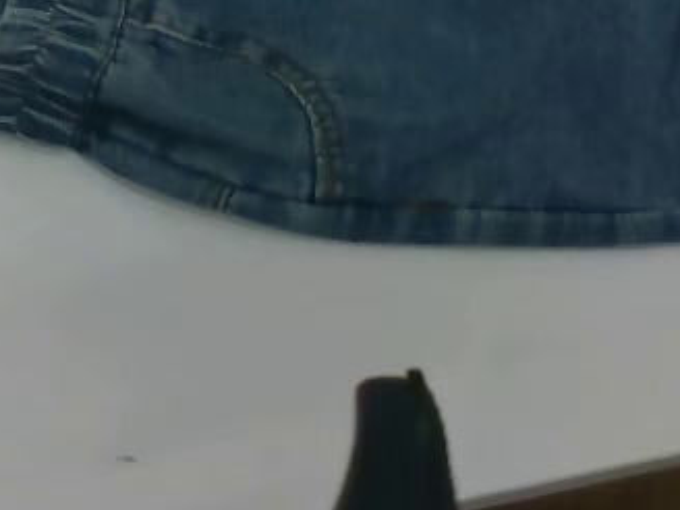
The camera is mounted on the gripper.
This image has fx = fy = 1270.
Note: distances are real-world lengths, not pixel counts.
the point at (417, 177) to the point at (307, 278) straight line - 5.4 cm.
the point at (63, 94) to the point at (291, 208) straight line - 9.4 cm.
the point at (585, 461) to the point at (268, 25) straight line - 18.9 cm.
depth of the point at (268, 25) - 46.5 cm.
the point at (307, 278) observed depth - 44.9 cm.
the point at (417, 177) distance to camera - 45.6 cm.
